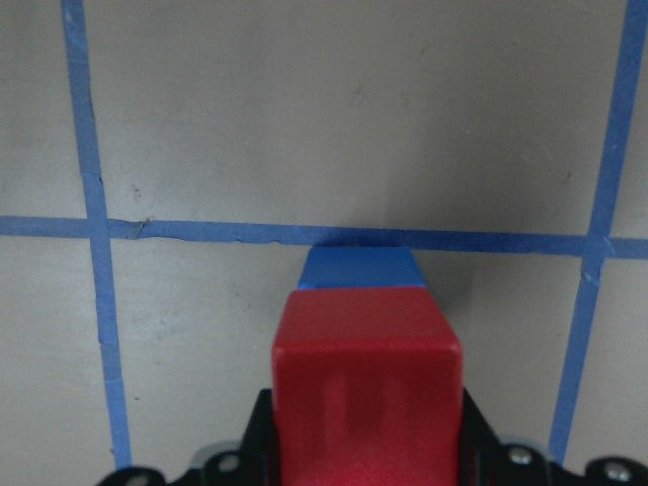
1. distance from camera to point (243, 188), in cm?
22 centimeters
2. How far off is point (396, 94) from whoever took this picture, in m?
0.20 meters
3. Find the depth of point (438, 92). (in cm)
20 centimeters
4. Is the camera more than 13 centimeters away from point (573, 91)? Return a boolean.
True
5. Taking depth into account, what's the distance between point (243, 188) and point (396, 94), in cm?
8 centimeters
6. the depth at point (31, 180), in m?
0.22 meters
